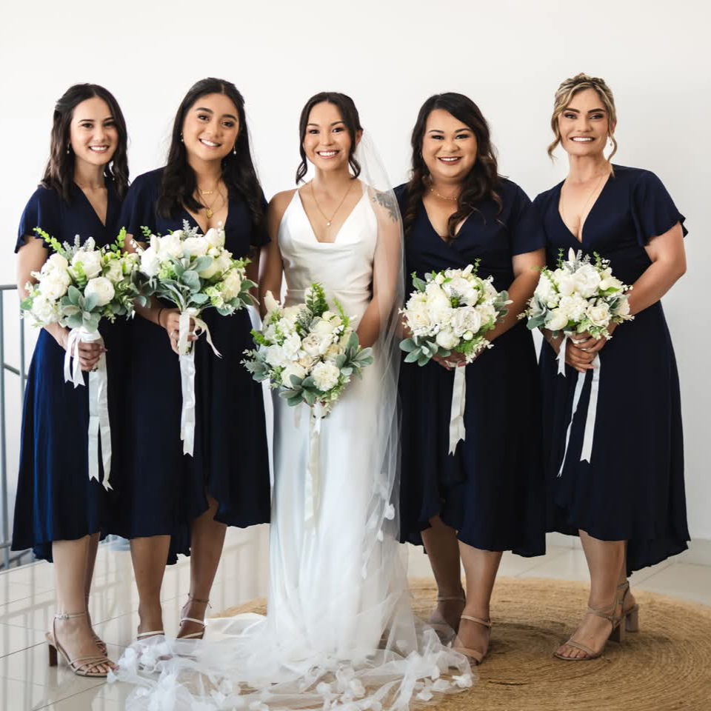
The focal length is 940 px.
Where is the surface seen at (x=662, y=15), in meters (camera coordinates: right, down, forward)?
(1.55, -1.72, 4.74)

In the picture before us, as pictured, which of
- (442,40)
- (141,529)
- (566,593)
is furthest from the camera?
(442,40)

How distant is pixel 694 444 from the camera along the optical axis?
15.9 feet

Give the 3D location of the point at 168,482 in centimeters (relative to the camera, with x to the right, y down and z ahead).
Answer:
(-63, 43, 315)

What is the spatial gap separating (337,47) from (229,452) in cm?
329

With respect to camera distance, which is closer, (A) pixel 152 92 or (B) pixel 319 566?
(B) pixel 319 566

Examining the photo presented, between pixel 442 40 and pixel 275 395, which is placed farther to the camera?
pixel 442 40

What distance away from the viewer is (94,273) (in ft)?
9.63

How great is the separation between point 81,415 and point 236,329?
1.95 ft

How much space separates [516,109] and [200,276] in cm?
281

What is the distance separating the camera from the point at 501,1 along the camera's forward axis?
5109 mm

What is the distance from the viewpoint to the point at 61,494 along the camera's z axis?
3.14 metres

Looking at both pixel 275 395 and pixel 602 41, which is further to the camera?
pixel 602 41

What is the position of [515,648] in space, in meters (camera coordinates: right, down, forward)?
(0.59, 1.07, 3.44)

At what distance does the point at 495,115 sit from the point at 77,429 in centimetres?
308

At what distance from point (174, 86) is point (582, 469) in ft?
14.1

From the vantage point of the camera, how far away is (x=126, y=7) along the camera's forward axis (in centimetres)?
651

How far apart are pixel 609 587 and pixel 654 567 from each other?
1.51 metres

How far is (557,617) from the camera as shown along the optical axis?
12.6ft

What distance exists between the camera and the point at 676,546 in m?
3.43

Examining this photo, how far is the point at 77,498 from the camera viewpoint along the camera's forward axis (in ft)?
10.4

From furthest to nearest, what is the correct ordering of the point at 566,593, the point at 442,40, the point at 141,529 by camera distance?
the point at 442,40 → the point at 566,593 → the point at 141,529

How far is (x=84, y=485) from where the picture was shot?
3.15 meters
